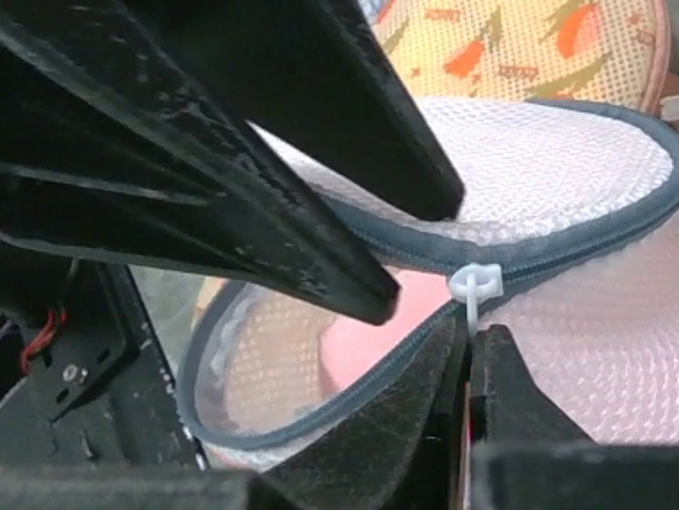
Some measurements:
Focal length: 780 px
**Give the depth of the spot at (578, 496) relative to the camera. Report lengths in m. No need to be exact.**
around 0.03 m

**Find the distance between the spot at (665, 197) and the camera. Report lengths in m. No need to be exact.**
around 0.16 m

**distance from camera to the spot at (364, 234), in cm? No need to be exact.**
around 16 cm

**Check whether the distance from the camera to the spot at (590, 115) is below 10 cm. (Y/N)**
N

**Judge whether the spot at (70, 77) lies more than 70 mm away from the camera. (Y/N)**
Y

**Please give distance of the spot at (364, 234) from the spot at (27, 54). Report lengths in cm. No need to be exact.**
around 7 cm

